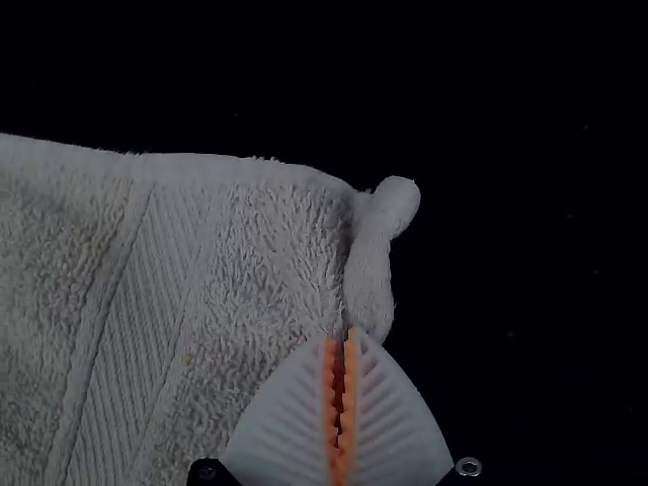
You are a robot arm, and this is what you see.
point (7, 160) distance from lens: 14.6 cm
